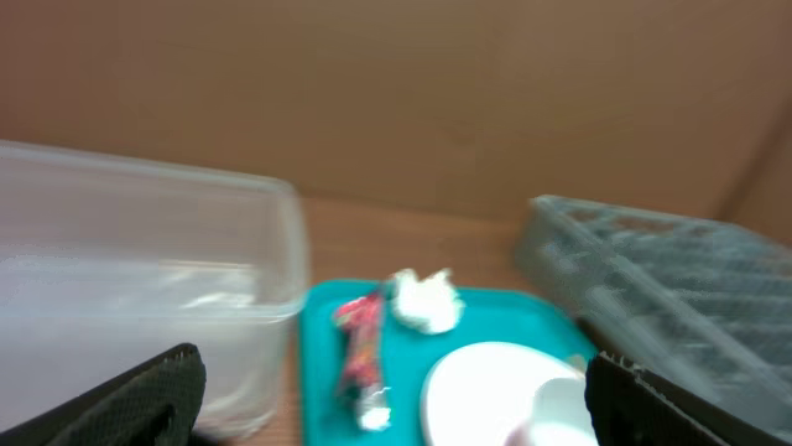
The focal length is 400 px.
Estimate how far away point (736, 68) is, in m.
0.715
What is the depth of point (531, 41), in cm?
59.5
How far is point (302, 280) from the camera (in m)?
0.252
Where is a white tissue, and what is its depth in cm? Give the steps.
Position in the image: (427, 305)
Endpoints: (391, 301), (460, 301)
Apparent span = 460 - 391 = 69 px
True span ≈ 7.1 cm
Depth = focal length × true span / apparent span = 400 × 7.1 / 69 = 41.2 cm
